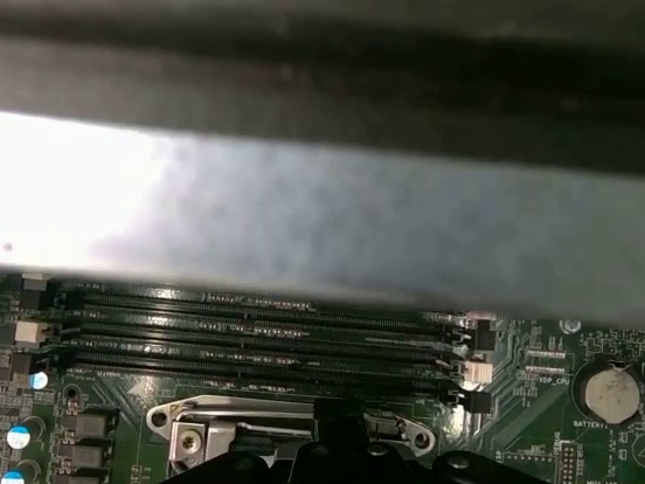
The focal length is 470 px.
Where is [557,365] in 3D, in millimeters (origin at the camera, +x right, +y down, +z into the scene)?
(87, 46, 173)

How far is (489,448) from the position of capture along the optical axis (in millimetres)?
169

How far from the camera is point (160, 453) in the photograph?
16.1cm

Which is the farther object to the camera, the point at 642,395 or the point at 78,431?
the point at 642,395

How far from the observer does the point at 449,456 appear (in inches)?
4.32

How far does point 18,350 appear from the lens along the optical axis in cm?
16.0

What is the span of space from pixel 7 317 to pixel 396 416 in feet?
0.471

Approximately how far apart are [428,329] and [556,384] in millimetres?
53

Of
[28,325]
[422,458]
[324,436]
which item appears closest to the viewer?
[324,436]

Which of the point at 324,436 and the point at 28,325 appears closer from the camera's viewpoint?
the point at 324,436

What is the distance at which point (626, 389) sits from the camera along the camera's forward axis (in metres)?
0.168

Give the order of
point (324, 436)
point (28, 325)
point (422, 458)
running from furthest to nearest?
point (422, 458) → point (28, 325) → point (324, 436)

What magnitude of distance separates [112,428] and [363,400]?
0.293 ft

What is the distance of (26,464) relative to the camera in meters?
0.156

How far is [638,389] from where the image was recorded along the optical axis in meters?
0.170

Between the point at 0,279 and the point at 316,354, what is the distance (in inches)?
4.59

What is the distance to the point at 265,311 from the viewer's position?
16.5 cm

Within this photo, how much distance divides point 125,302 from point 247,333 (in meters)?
0.045

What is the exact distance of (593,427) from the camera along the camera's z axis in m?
0.172

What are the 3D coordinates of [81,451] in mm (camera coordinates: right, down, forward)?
(-82, 71, 153)

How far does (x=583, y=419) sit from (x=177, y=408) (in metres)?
0.148

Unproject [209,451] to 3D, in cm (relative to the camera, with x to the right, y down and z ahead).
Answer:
(-3.8, 7.1, 15.6)
